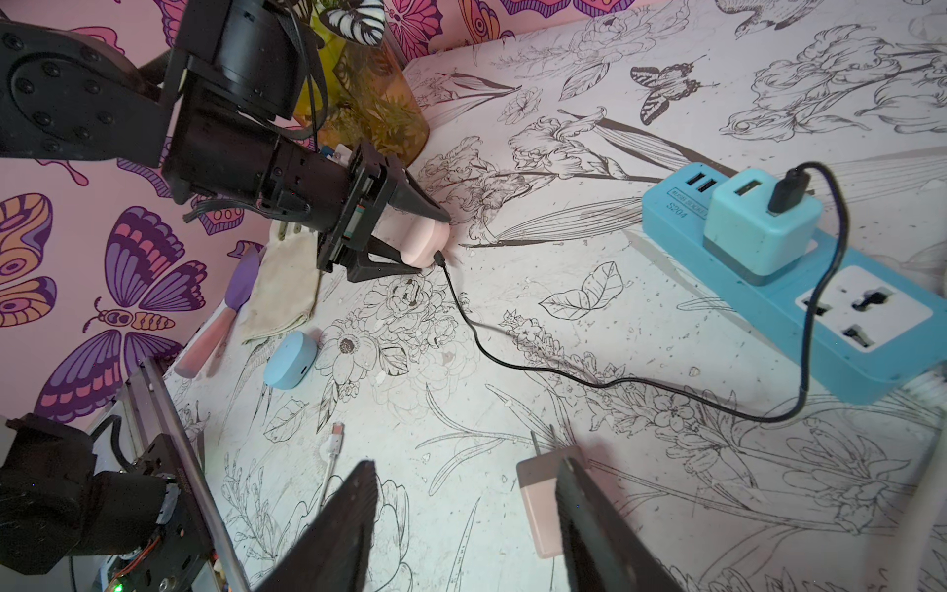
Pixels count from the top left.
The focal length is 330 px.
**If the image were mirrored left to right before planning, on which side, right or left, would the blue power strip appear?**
Left

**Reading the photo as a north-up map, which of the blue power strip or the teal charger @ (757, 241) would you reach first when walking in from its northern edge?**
The teal charger

